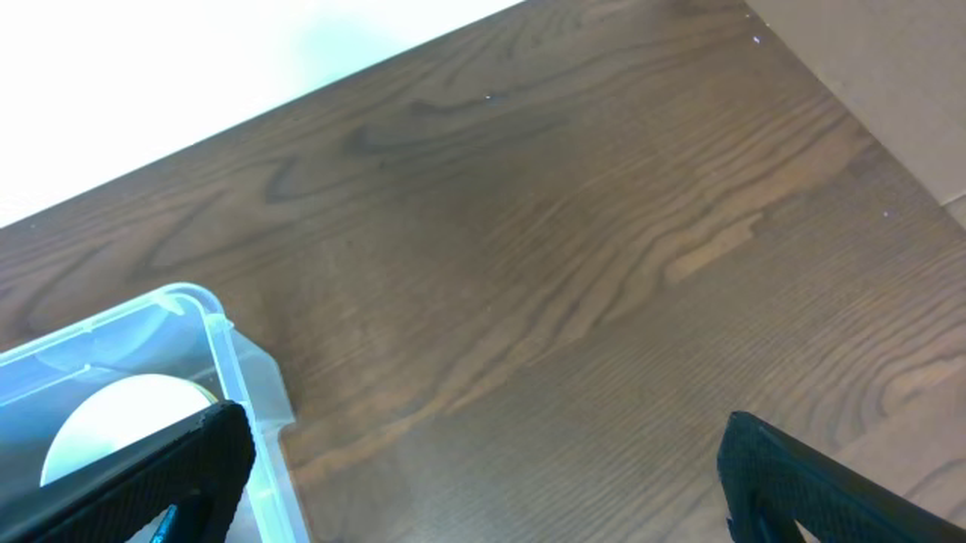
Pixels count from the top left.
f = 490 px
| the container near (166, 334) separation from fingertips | 0.311 m |
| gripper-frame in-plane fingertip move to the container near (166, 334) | 0.210 m to the left / 0.103 m down |
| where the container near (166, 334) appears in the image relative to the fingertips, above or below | above |
